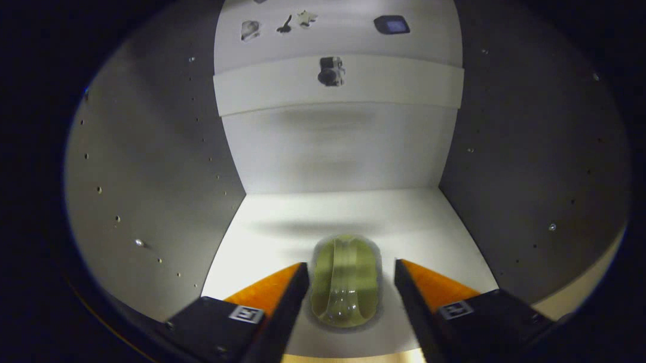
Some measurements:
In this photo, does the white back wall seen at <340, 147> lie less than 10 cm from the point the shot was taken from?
No
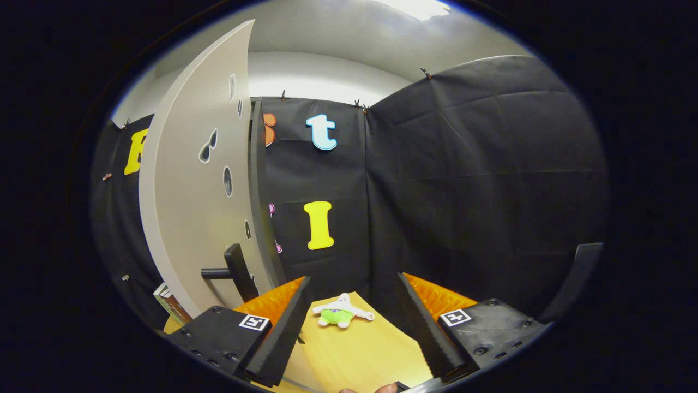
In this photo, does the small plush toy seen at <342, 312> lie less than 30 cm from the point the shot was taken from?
No
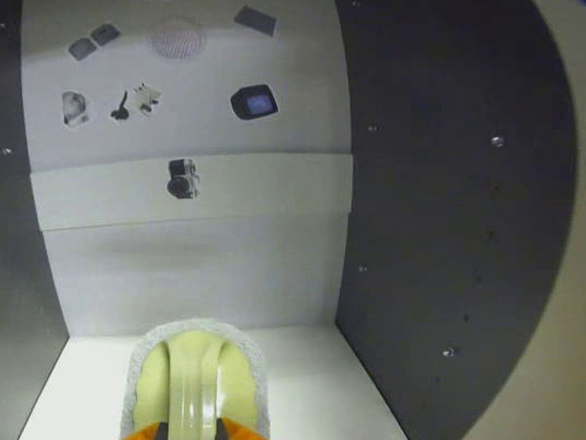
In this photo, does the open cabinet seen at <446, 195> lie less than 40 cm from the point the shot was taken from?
Yes
